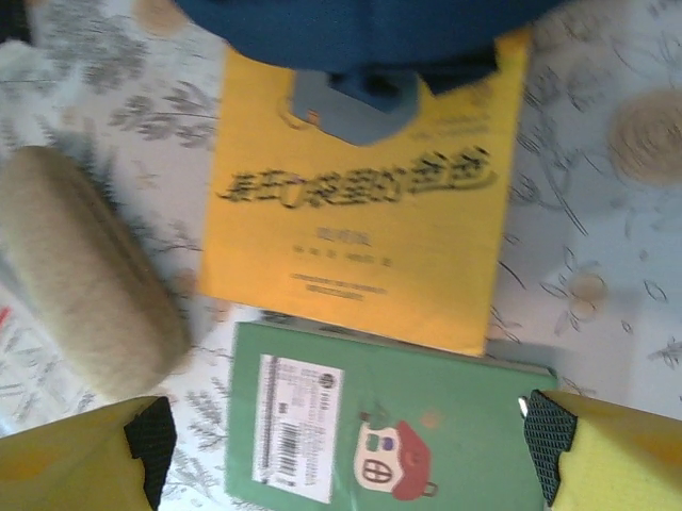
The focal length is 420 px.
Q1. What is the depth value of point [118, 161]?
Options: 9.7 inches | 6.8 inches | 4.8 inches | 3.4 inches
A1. 9.7 inches

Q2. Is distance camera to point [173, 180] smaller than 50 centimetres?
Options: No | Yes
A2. Yes

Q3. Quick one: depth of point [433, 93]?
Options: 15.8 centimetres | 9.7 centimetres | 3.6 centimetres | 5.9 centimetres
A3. 15.8 centimetres

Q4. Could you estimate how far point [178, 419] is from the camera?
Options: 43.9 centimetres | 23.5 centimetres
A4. 23.5 centimetres

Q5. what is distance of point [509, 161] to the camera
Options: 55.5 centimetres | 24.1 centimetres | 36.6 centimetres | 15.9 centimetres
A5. 15.9 centimetres

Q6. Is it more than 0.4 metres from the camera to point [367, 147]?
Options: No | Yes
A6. No

